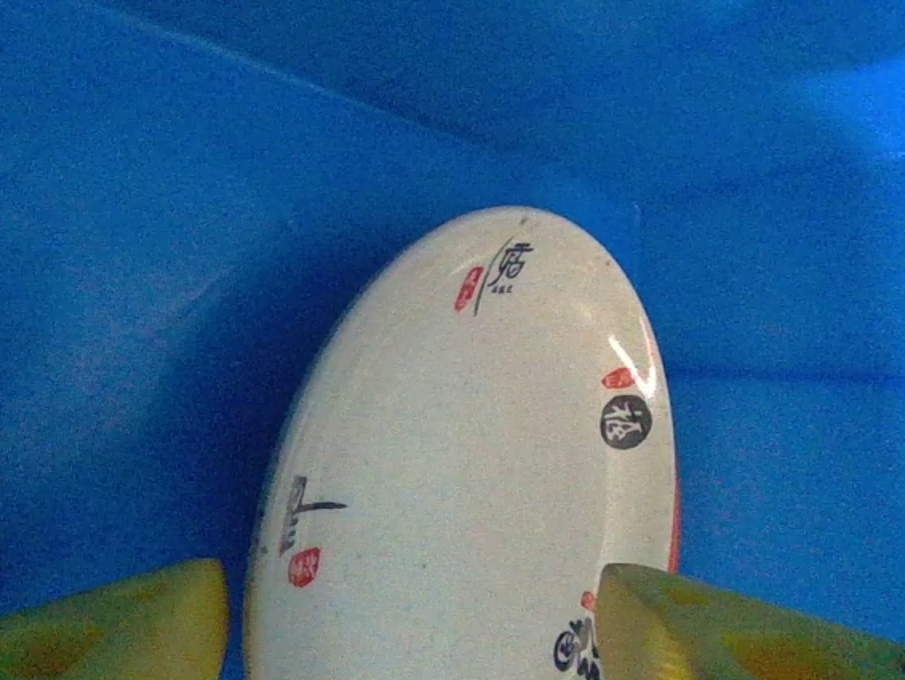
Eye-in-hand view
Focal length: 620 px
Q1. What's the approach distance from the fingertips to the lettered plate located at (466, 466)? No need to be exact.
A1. 2 inches.

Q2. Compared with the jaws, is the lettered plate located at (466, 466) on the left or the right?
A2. Right.

